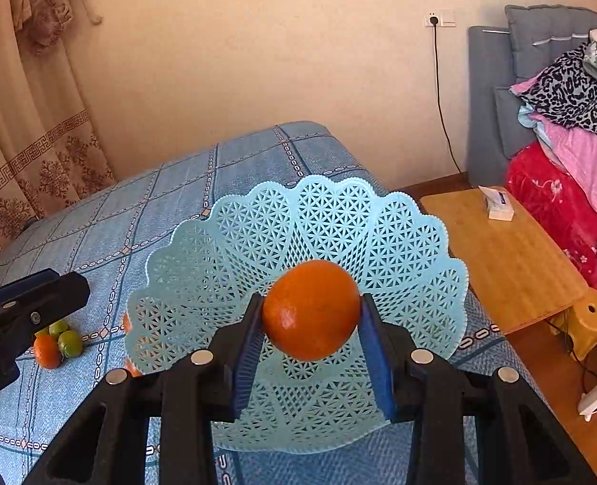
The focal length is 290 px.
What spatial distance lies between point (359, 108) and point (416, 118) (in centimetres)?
29.0

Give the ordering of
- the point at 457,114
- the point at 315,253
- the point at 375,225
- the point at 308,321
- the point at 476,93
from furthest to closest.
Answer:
1. the point at 457,114
2. the point at 476,93
3. the point at 315,253
4. the point at 375,225
5. the point at 308,321

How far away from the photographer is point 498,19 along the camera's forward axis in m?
0.854

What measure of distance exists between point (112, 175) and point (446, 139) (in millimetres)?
1576

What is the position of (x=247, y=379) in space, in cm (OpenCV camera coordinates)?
(-1.6, 4.2, 8.2)

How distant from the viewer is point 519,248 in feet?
2.307

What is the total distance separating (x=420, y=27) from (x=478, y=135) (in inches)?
23.18

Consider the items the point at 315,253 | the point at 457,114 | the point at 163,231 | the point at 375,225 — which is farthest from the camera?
the point at 457,114

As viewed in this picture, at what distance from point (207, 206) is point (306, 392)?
0.263 m

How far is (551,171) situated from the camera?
809mm

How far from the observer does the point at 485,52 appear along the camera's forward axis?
0.903 metres

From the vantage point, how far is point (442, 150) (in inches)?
51.22

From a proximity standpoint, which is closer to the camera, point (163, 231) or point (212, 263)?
point (212, 263)

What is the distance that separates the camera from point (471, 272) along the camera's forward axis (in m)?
0.700

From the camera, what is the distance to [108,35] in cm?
73.8

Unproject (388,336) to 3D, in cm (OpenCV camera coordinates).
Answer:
(2.9, 3.1, 9.0)

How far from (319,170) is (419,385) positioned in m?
0.325

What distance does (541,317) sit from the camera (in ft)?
1.754

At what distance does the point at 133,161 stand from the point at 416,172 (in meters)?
1.340

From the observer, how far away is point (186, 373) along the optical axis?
70 mm

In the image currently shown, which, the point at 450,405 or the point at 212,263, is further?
the point at 212,263

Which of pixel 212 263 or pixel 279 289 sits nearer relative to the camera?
pixel 279 289

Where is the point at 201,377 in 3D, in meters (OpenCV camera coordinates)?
(-0.026, 0.037, 0.071)
